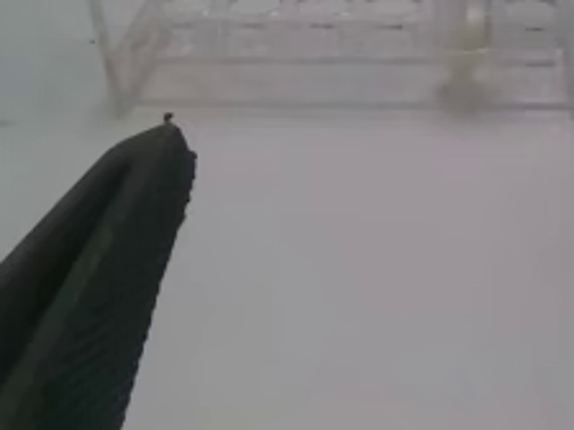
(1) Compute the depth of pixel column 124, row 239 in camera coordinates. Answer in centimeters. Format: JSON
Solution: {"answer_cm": 11}
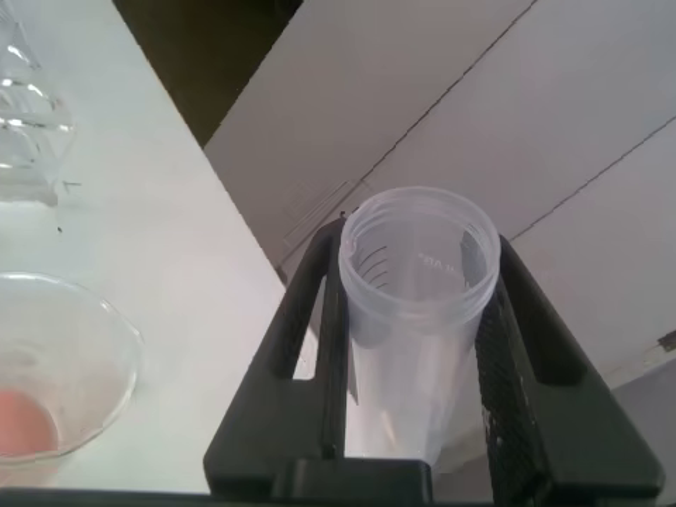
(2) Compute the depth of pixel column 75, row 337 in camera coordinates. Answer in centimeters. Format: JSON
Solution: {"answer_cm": 30}
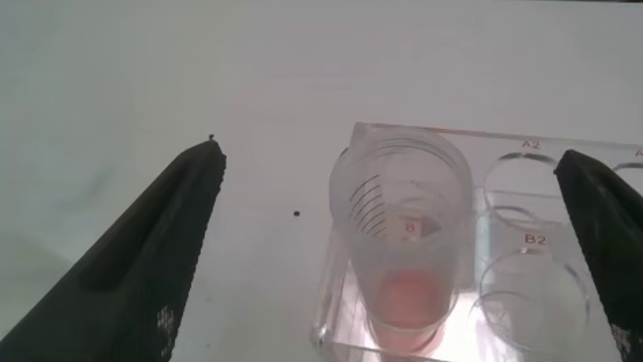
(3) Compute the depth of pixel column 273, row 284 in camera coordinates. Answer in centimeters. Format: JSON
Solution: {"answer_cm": 21}
